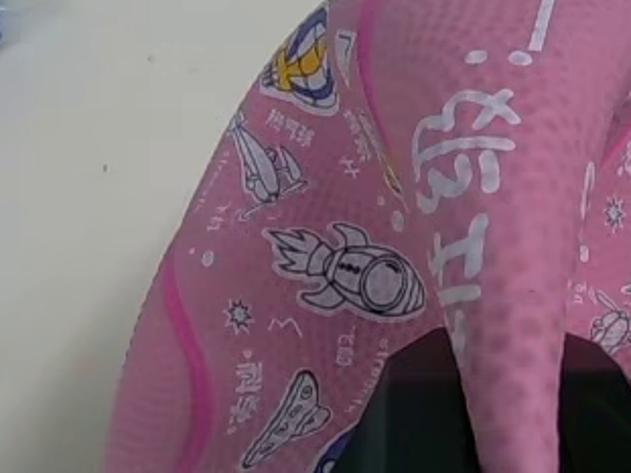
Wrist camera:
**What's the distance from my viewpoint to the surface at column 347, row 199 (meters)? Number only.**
0.119

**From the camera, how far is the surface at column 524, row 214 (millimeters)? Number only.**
66

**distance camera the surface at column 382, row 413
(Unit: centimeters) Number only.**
6.7

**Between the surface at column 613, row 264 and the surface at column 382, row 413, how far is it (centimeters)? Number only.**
6.9

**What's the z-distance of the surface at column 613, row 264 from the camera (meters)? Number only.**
0.121

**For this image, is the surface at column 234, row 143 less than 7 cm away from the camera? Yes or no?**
no

